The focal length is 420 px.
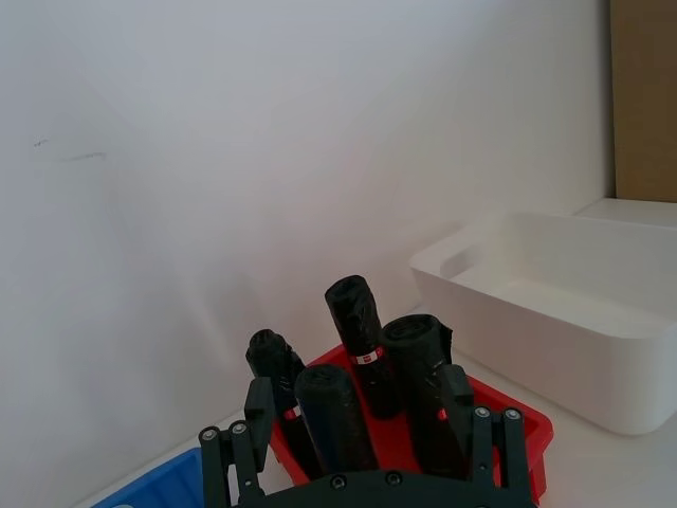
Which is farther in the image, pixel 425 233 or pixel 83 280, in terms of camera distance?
pixel 425 233

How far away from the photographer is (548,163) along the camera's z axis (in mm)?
750

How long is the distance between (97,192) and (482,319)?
0.421 metres

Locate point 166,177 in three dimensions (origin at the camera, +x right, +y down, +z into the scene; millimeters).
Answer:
(-191, -78, 455)

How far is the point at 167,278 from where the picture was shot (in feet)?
1.548

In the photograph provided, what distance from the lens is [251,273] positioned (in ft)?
1.703

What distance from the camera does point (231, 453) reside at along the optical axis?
154 mm

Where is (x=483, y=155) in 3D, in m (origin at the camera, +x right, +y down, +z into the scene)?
(0.231, -0.150, 0.672)

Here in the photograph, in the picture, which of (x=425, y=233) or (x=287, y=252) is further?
(x=425, y=233)

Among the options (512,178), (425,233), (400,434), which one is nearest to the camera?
(400,434)

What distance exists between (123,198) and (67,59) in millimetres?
138

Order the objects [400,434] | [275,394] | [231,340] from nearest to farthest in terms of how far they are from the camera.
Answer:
[275,394] < [400,434] < [231,340]

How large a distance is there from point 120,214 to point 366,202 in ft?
1.004

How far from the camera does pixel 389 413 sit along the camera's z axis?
17.39 inches

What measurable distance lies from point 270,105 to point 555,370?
416 mm

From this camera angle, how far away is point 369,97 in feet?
1.830

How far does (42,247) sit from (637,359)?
1.754 ft

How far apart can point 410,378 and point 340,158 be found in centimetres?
32.8

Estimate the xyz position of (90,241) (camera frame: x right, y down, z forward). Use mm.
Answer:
(-260, -7, 429)

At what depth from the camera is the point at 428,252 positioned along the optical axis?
57.8 cm

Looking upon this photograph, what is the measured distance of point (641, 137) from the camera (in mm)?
727

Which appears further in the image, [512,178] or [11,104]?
[512,178]

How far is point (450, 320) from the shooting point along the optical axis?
0.503 metres
